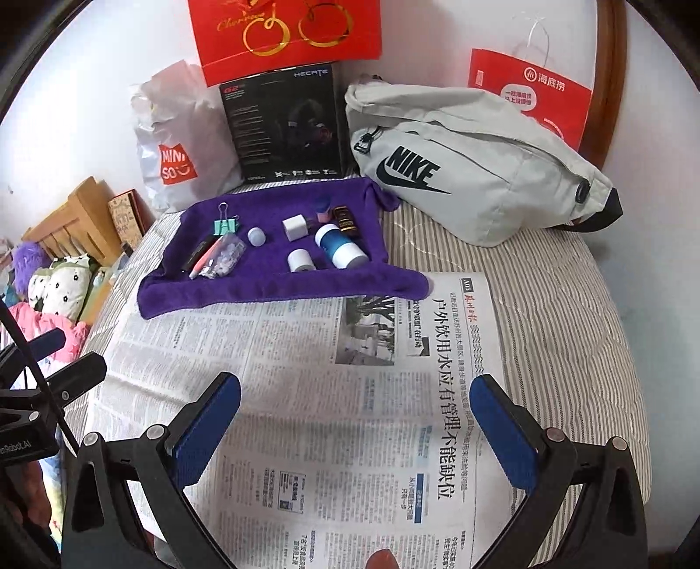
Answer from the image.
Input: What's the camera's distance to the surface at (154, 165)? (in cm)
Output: 38.1 cm
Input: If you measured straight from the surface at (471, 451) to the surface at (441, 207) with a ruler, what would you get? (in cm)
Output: 31.0 cm
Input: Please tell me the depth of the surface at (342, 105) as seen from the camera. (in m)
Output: 0.386 m
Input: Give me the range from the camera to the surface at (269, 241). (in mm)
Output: 382 mm
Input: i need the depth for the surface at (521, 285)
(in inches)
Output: 12.4 in
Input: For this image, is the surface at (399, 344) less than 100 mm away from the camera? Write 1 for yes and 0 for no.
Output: 0
